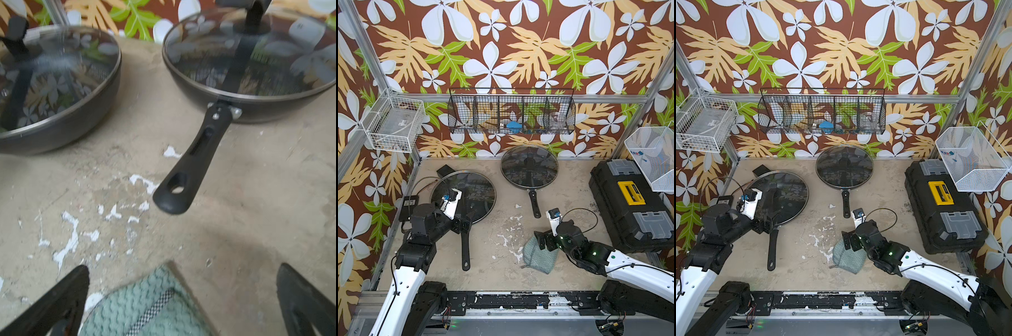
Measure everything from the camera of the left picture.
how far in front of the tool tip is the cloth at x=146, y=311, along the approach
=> Around 49 millimetres to go.
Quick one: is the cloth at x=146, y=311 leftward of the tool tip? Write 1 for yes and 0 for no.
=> 1
